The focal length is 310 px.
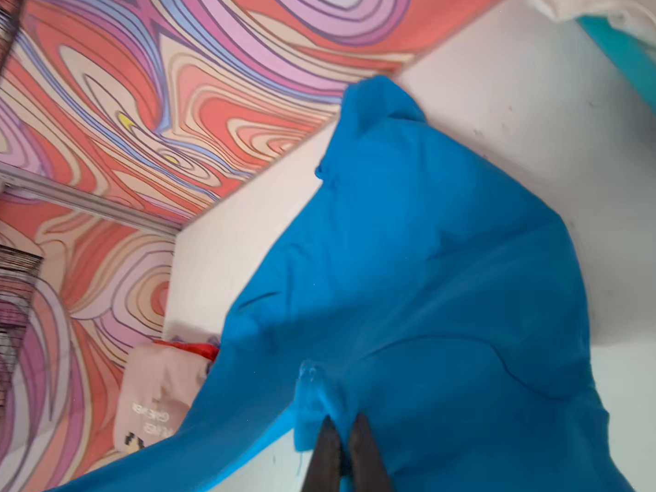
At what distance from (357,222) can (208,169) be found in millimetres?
446

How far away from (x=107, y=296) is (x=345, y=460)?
89.4cm

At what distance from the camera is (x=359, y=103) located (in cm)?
46.1

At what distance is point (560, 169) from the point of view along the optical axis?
0.29 meters

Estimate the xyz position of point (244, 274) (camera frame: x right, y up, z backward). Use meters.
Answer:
(-0.164, -0.053, -0.614)

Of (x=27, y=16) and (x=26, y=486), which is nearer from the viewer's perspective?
(x=27, y=16)

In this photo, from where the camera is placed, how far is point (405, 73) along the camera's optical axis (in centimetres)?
46.2

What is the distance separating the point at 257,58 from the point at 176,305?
571 millimetres

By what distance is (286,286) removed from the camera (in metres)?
0.48

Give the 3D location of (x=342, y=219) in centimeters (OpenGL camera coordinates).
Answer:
(2.1, 3.6, -45.2)

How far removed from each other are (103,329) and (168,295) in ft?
0.50

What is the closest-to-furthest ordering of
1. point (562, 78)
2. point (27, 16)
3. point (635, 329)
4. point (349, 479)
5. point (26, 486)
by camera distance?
point (349, 479) → point (635, 329) → point (562, 78) → point (27, 16) → point (26, 486)

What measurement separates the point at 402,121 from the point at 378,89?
0.09 metres

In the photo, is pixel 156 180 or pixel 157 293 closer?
pixel 156 180

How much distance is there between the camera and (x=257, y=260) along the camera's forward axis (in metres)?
0.60

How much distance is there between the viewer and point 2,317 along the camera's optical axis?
2.069 feet

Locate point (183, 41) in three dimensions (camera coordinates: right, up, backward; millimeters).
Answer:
(-211, 281, -473)

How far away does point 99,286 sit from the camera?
0.78m

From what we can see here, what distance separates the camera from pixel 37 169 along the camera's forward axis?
0.71 metres

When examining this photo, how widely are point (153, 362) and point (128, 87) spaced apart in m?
0.47

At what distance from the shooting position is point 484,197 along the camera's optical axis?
307 millimetres

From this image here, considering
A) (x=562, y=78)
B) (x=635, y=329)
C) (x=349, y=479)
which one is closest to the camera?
(x=349, y=479)

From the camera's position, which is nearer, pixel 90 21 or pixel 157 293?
pixel 90 21
